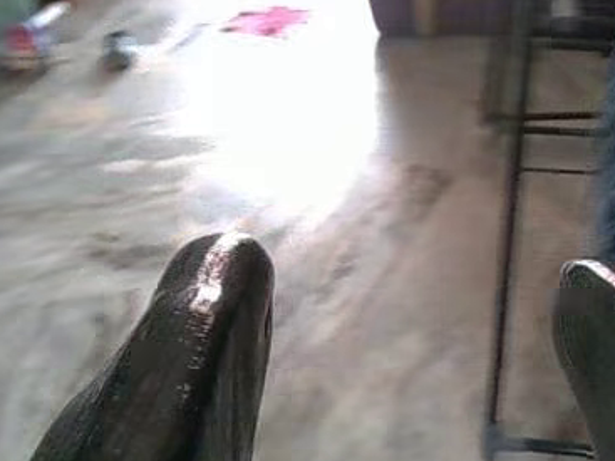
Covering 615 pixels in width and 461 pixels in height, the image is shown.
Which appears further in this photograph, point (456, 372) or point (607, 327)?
point (456, 372)

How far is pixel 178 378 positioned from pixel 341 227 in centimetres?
115.6

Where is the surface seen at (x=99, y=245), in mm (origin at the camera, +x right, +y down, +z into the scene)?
(-362, 26, 1240)

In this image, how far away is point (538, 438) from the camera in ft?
2.844

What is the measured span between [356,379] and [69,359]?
42.7 cm

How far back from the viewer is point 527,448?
83.0cm

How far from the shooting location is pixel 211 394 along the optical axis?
6.6 cm

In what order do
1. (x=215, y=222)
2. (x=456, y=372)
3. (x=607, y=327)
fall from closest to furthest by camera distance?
(x=607, y=327)
(x=456, y=372)
(x=215, y=222)

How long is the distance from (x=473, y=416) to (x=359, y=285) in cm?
29.5

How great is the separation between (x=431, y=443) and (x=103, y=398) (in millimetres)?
875

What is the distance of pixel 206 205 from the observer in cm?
130.0

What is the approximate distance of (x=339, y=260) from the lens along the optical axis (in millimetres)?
1155

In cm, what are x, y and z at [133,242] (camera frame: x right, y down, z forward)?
(-30.5, 2.0, 123.9)

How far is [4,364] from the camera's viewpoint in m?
1.050

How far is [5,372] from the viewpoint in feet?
3.406

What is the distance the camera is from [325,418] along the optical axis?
92.5 centimetres

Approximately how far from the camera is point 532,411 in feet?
2.936

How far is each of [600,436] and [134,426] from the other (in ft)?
0.197

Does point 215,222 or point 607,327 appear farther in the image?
point 215,222

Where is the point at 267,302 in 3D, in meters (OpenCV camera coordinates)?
(-0.006, 0.010, 0.099)

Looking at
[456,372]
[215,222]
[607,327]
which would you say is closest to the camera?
[607,327]

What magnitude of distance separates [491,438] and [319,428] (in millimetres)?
229
